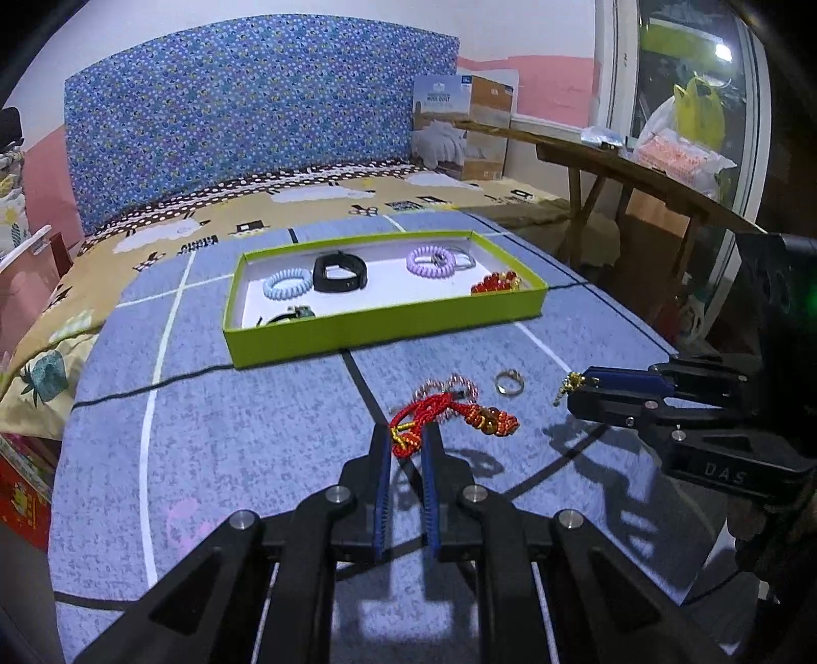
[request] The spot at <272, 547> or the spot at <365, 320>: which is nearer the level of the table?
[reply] the spot at <365, 320>
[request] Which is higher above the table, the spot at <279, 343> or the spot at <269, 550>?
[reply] the spot at <269, 550>
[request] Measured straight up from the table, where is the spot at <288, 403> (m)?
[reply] approximately 0.000 m
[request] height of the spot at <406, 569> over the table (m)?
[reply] approximately 0.000 m
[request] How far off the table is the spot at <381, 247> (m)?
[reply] approximately 0.017 m
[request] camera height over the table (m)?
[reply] approximately 0.152 m
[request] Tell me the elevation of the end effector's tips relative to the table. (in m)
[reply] approximately 0.041 m
